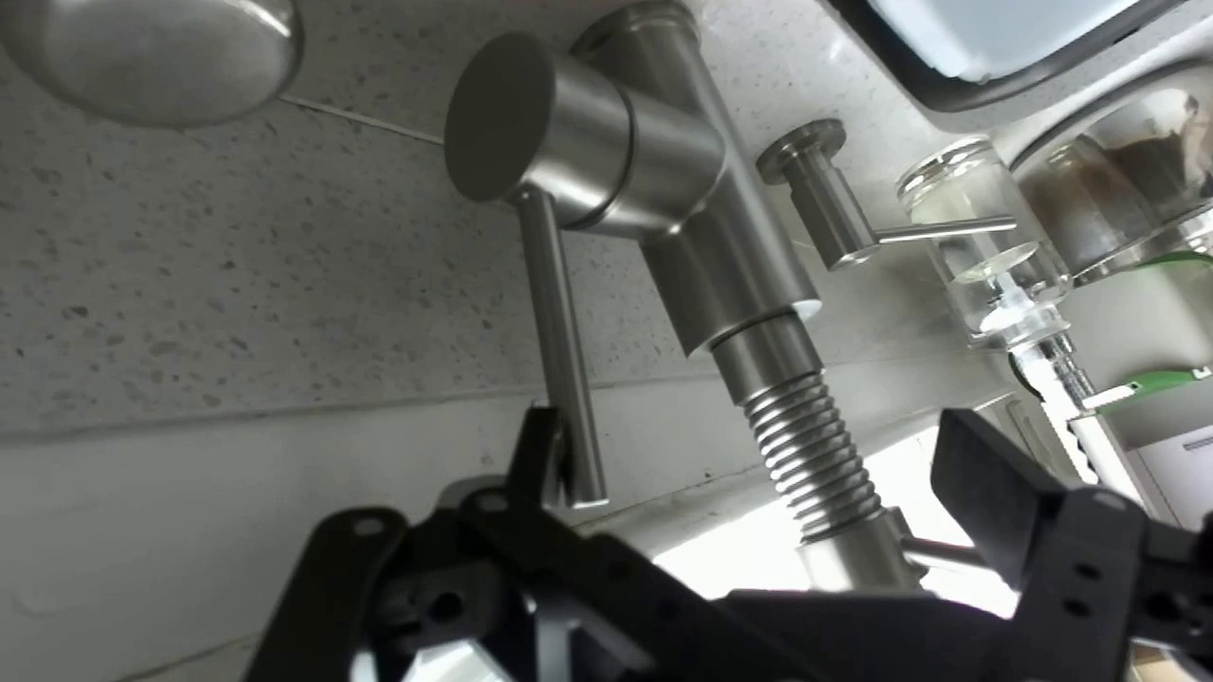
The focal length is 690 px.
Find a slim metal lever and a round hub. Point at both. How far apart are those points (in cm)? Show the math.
Slim metal lever: pixel (561, 345), depth ≈ 16.3 cm
Round hub: pixel (588, 143), depth ≈ 17.8 cm
Gap across the image ≈ 5.2 cm
Depth gap = 17.8 − 16.3 = 1.5 cm
Straight-line distance = √(gap across the image² + depth gap²) = √(5.2² + 1.5²) = 5.4 cm
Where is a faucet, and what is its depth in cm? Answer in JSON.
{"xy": [719, 236], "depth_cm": 21.9}
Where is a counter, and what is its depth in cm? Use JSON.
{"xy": [190, 331], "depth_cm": 16.3}
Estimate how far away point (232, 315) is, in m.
0.172
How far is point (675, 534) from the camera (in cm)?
22.5
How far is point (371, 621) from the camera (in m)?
0.091
